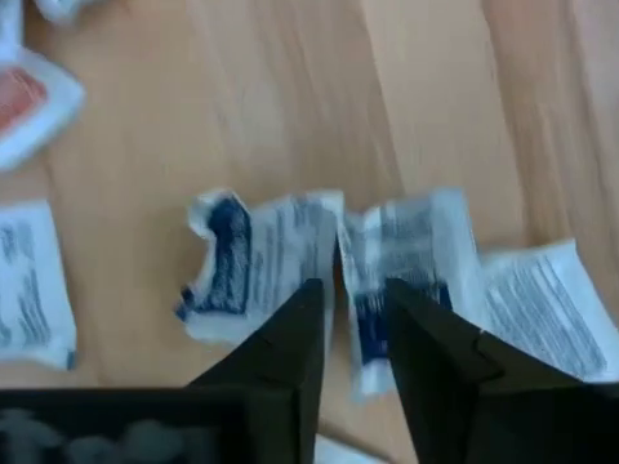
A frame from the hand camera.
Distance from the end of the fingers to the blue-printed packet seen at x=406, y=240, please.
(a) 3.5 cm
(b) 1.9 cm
(b)
